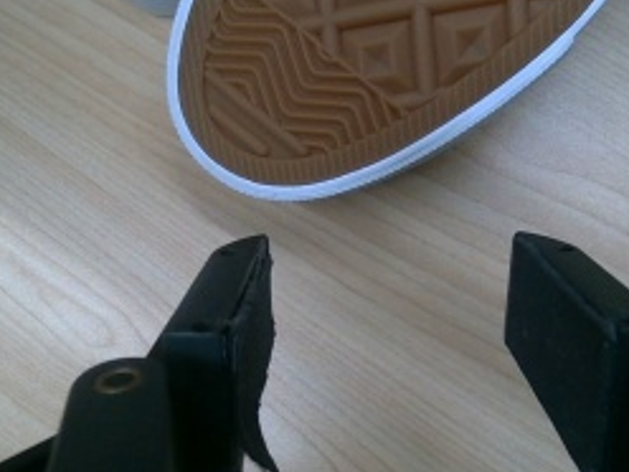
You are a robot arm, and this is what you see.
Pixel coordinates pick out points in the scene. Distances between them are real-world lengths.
How far is the spot at pixel (62, 288) to the spot at pixel (143, 338)?
3.3 cm
What's the range from the camera to the spot at pixel (564, 59)?
18.3 cm
Next: depth of the spot at pixel (627, 138) minus depth of the spot at pixel (204, 465).
10.3 cm
If I drew a straight line from the spot at pixel (536, 435) to the spot at pixel (204, 465), how long would it be?
13.2 cm
The spot at pixel (234, 6) is how far from the camera?
15.0 cm
